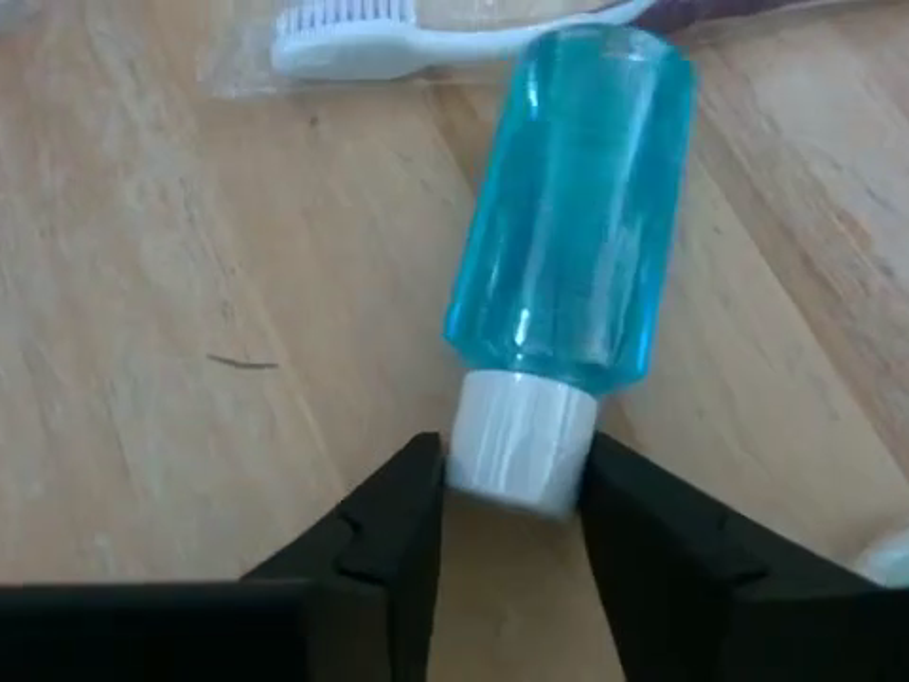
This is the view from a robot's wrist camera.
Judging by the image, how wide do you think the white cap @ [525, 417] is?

Approx. 2.0 centimetres.

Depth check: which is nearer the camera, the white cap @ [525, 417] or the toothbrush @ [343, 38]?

The white cap.

